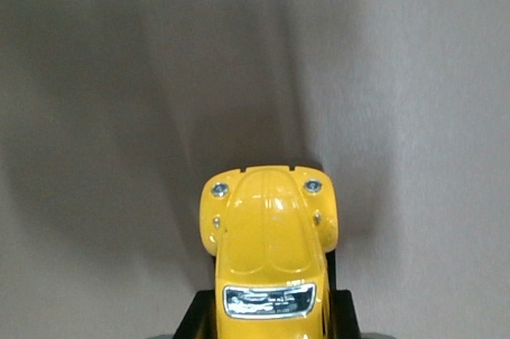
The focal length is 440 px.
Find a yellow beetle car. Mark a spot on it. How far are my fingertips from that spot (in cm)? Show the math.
Where the fingertips would meet: at (274, 310), depth ~ 16.4 cm
Yellow beetle car: at (269, 217), depth ~ 13.1 cm
Forward = object depth - fingertip depth = 13.1 - 16.4 = -3.3 cm
Right of the fingertips ~ 0.1 cm
Down from the fingertips ~ -4.0 cm
Total distance = sqrt(forward**2 + right**2 + down**2) = sqrt((-3.3)**2 + 0.1**2 + (-4.0)**2) = 5.2 cm
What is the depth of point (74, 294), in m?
0.16
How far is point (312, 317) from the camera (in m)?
0.12
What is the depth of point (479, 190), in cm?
16.1
